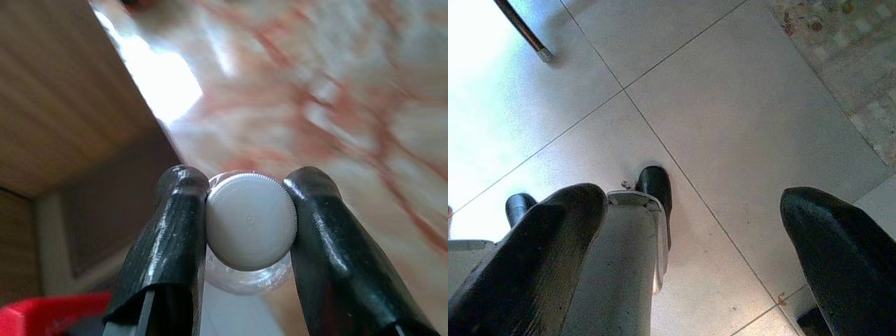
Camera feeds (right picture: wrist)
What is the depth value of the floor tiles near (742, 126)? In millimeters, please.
600 millimeters
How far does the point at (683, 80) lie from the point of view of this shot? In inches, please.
23.6 inches
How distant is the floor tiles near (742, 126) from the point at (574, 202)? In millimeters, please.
557 millimeters
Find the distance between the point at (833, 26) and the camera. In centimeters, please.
59.1 centimeters
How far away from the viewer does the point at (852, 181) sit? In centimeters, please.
59.4 centimeters
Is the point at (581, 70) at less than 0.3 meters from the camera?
nope
